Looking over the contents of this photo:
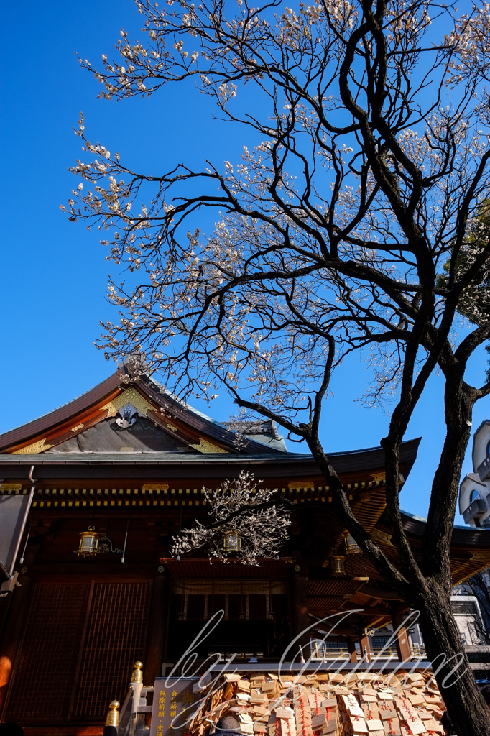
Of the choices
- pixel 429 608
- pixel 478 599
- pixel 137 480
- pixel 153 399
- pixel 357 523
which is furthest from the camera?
pixel 478 599

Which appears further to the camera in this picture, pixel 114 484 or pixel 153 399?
pixel 153 399

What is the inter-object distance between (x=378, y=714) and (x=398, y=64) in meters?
7.70

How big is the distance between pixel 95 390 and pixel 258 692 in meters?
7.34

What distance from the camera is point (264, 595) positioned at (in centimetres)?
980

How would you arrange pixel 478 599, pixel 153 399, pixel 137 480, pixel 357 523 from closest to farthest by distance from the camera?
pixel 357 523 < pixel 137 480 < pixel 153 399 < pixel 478 599

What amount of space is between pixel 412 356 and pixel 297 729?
4.57m

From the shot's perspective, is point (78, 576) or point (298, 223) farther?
point (78, 576)

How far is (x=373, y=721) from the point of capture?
6.04 metres

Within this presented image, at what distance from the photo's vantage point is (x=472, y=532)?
11.0 meters

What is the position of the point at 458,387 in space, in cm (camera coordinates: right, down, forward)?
(226, 21, 545)

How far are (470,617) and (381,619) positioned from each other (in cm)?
1672

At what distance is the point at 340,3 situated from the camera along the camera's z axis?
6.08 meters

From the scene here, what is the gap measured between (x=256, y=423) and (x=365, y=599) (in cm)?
703

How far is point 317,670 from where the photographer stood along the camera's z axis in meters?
6.68

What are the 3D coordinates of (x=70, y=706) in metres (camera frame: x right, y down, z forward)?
(-2.84, 5.50, 8.38)

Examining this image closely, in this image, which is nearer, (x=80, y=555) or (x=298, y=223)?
(x=298, y=223)

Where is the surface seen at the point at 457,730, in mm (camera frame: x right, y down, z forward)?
(1719, 2935, 4172)

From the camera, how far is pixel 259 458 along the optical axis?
9156 millimetres

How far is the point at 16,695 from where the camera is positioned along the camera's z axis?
28.2ft

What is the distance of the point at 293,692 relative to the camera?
6434mm

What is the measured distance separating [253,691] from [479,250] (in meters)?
6.80

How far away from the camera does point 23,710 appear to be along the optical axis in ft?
27.7
